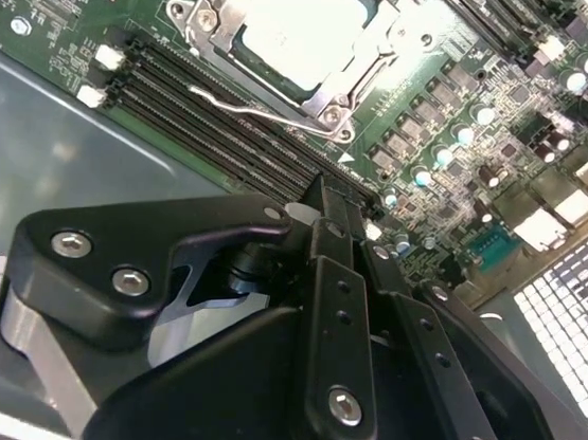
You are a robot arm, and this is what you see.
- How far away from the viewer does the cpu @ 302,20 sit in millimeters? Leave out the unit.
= 178
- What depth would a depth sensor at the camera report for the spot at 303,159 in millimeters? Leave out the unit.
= 218
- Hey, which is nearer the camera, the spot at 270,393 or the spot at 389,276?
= spot at 270,393
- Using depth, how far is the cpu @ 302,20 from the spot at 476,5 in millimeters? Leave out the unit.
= 76
